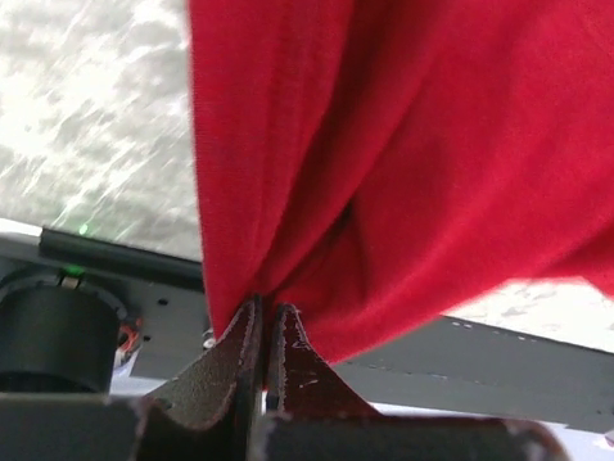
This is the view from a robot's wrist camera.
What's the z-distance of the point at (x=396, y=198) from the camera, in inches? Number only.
8.9
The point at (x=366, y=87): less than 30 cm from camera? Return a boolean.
True
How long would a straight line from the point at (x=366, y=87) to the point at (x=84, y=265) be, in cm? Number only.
17.1
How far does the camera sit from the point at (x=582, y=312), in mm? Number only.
361
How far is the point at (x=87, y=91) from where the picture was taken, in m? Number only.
0.199
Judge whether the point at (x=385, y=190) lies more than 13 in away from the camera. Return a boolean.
False
